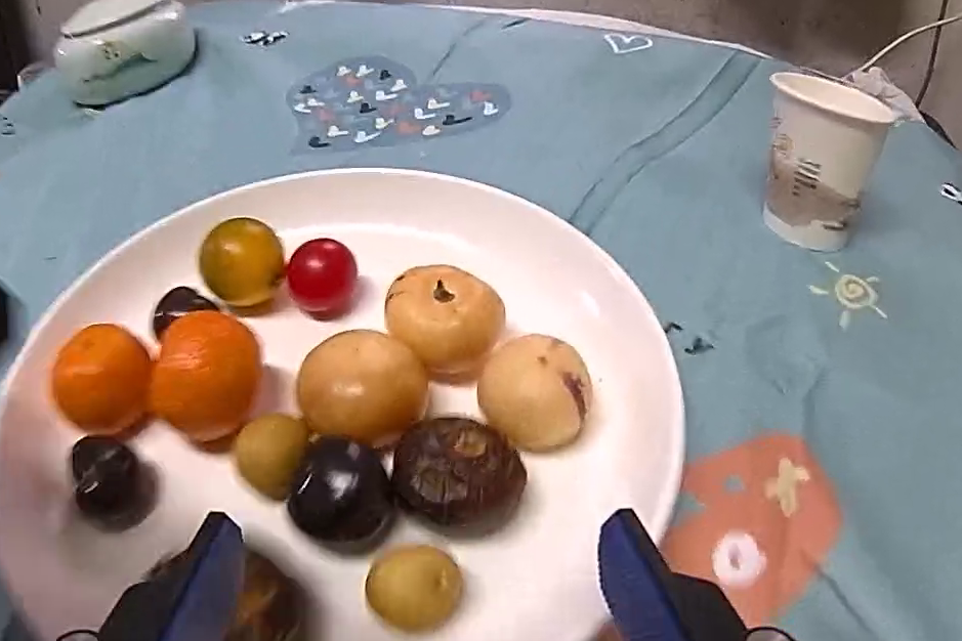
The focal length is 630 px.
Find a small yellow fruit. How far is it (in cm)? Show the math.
Position in the image: (414, 588)
Endpoints: (365, 588), (466, 588)
Size in pixels = 466 - 365 = 101 px
Physical size ≈ 2.8 cm
Distance from the camera = focal length * physical size / size in pixels = 630 * 2.8 / 101 = 17.5 cm
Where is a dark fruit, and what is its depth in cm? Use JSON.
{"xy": [260, 618], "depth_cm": 15.5}
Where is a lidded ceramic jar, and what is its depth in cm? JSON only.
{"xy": [122, 45], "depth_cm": 44.3}
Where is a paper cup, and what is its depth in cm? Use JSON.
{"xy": [824, 163], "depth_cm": 25.7}
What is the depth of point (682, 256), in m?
0.289
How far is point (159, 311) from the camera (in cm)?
24.4
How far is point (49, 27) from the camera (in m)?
1.247
